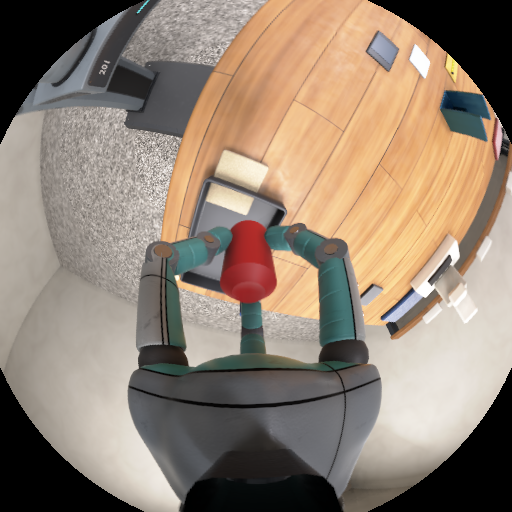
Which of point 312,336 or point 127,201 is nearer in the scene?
point 127,201

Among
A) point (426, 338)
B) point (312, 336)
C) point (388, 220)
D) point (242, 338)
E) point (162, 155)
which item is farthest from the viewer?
point (312, 336)

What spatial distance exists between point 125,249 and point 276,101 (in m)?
1.783

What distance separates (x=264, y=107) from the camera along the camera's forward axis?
0.239 metres

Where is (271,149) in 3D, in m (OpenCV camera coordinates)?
(0.032, -0.218, 0.296)

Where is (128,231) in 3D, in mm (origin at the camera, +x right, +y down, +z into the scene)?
(-1181, -227, 1235)

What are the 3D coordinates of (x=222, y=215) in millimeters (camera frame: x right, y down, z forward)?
(-78, -94, 379)

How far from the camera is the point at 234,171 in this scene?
1.007ft

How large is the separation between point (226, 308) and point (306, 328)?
1.325 m

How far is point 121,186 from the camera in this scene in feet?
3.212

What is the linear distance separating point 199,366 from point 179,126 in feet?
3.224

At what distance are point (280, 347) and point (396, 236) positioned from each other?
8.261 feet

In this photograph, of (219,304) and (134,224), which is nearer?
(134,224)

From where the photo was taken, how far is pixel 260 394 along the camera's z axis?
0.066 feet

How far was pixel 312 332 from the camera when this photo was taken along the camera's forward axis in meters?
2.497

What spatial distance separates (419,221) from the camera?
1.301 ft

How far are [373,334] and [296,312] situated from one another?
2311mm

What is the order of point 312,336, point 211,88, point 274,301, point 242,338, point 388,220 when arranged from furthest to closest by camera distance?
point 312,336 > point 274,301 > point 388,220 > point 211,88 > point 242,338

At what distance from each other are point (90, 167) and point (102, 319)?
1.834 metres

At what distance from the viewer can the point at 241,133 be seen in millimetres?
273

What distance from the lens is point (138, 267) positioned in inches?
59.03

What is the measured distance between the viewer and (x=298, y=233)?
0.331 feet

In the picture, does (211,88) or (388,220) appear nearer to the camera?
(211,88)
